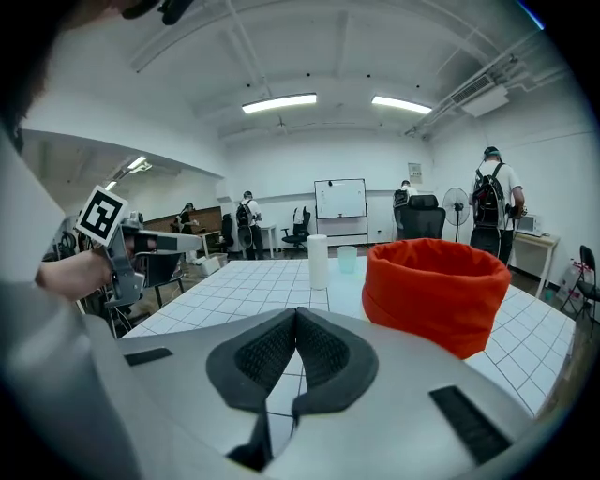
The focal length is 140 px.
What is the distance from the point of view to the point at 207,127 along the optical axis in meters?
2.410

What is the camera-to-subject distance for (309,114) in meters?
2.629

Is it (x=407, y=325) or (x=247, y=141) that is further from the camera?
(x=247, y=141)

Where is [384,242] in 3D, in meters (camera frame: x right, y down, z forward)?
(2.290, 0.138, 3.441)

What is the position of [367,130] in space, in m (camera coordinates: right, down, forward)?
(1.763, -2.756, 2.952)

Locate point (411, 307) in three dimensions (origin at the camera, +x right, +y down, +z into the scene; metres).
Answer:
(0.100, 0.062, 0.099)

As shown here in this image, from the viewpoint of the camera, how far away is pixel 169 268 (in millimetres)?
202

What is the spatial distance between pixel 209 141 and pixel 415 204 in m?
4.087

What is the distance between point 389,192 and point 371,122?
6.045ft

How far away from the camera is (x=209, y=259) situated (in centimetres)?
247.1

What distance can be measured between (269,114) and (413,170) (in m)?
3.880

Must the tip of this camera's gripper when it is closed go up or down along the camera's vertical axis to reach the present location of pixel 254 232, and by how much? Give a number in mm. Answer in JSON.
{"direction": "up", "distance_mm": 142}

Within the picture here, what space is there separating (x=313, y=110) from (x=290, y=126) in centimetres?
68.6

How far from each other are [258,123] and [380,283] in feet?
13.078

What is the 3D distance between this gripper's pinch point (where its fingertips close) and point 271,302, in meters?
0.323

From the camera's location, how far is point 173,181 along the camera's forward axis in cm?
351.4

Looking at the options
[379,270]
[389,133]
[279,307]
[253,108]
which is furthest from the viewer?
[389,133]

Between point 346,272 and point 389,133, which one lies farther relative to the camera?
point 389,133

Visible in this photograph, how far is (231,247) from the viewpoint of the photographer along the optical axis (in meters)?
3.674

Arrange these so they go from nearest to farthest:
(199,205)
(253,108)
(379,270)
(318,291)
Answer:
(379,270) → (318,291) → (253,108) → (199,205)

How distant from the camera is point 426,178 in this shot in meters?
2.967

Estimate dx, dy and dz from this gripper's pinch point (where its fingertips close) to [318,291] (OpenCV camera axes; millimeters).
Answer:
(69, 120, 329)

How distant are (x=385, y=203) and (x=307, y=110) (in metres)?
2.896

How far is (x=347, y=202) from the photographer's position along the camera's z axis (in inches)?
125.06

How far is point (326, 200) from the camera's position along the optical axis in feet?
10.590

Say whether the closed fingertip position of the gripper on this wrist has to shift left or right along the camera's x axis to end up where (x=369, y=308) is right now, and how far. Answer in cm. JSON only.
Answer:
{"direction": "right", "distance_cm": 9.3}

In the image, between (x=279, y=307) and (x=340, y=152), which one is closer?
(x=279, y=307)
